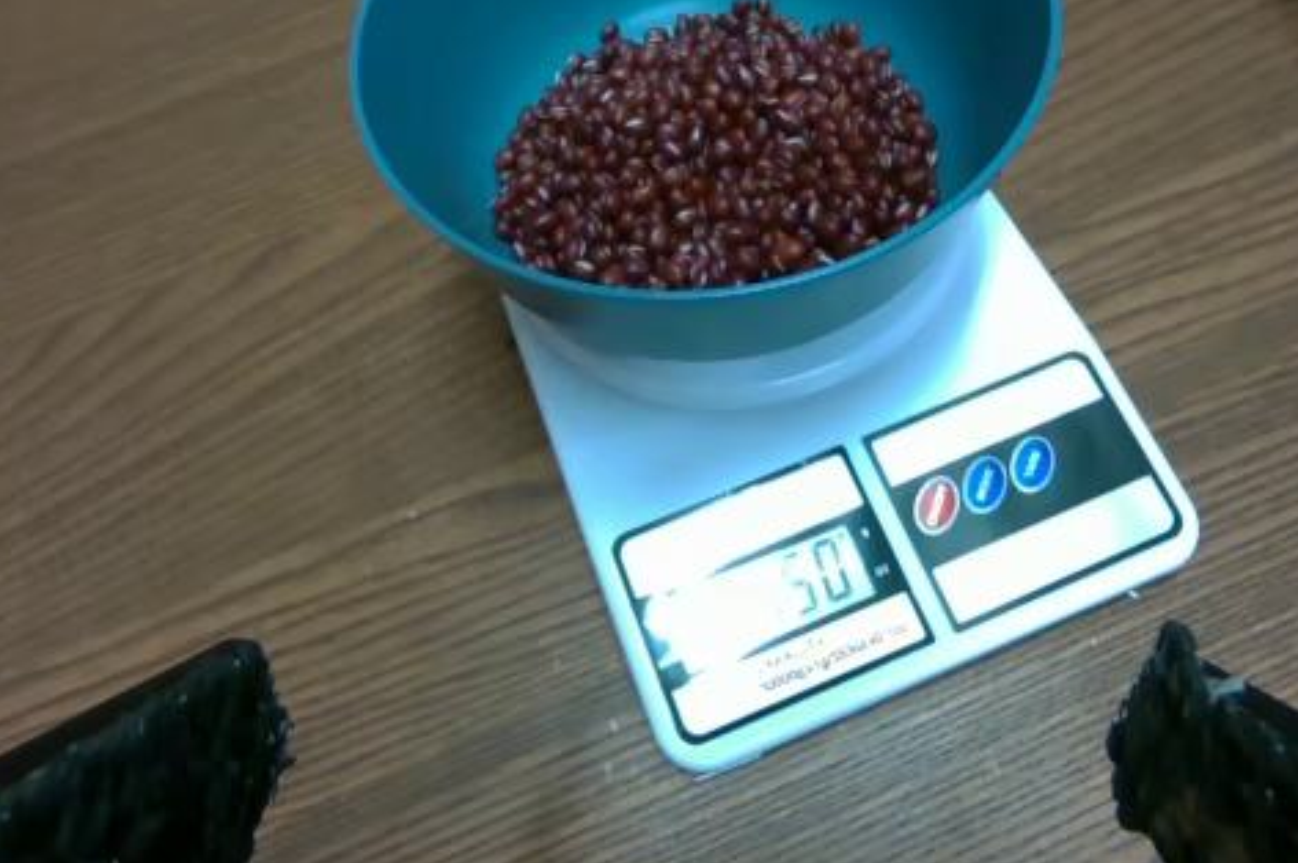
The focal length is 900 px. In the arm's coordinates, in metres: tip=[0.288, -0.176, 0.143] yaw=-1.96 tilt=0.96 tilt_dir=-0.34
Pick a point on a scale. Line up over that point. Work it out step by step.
Scale: pixel (1060, 476)
Going straight down, the gripper lands at: (758, 792)
Offset right in the image ≈ 0.082 m
Offset up in the image ≈ 0.075 m
Image right, in the arm's axes = (cos(yaw), sin(yaw)) = (cos(-1.96), sin(-1.96)) = (-0.379, -0.925)
Image up, in the arm's axes = (-sin(yaw), cos(yaw)) = (0.925, -0.379)
Move = offset right × image right + offset up × image up = 0.082 × (-0.379, -0.925) + 0.075 × (0.925, -0.379) = (0.038, -0.104) m
Target = tip + move = (0.288, -0.176) + (0.038, -0.104) = (0.326, -0.280) m
Distance to move = √(0.038² + (-0.104)²) = 0.111 m
Lined up already (within 0.02 m)? 0.111 ≥ 0.02, so no
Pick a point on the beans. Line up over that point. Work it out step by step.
Beans: pixel (716, 144)
Going straight down, the gripper lands at: (758, 792)
Offset right in the image ≈ -0.007 m
Offset up in the image ≈ 0.162 m
Image right, in the arm's axes = (cos(yaw), sin(yaw)) = (cos(-1.96), sin(-1.96)) = (-0.379, -0.925)
Image up, in the arm's axes = (-sin(yaw), cos(yaw)) = (0.925, -0.379)
Move = offset right × image right + offset up × image up = -0.007 × (-0.379, -0.925) + 0.162 × (0.925, -0.379) = (0.153, -0.055) m
Target = tip + move = (0.288, -0.176) + (0.153, -0.055) = (0.441, -0.231) m
Distance to move = √(0.153² + (-0.055)²) = 0.163 m
Lined up already (within 0.02 m)? 0.163 ≥ 0.02, so no
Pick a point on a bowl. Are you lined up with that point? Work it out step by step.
Bowl: pixel (463, 6)
Going straight down, the gripper lands at: (758, 792)
Offset right in the image ≈ -0.076 m
Offset up in the image ≈ 0.194 m
Image right, in the arm's axes = (cos(yaw), sin(yaw)) = (cos(-1.96), sin(-1.96)) = (-0.379, -0.925)
Image up, in the arm's axes = (-sin(yaw), cos(yaw)) = (0.925, -0.379)
Move = offset right × image right + offset up × image up = -0.076 × (-0.379, -0.925) + 0.194 × (0.925, -0.379) = (0.208, -0.003) m
Target = tip + move = (0.288, -0.176) + (0.208, -0.003) = (0.496, -0.179) m
Distance to move = √(0.208² + (-0.003)²) = 0.208 m
Lined up (within 0.02 m)? 0.208 ≥ 0.02, so no
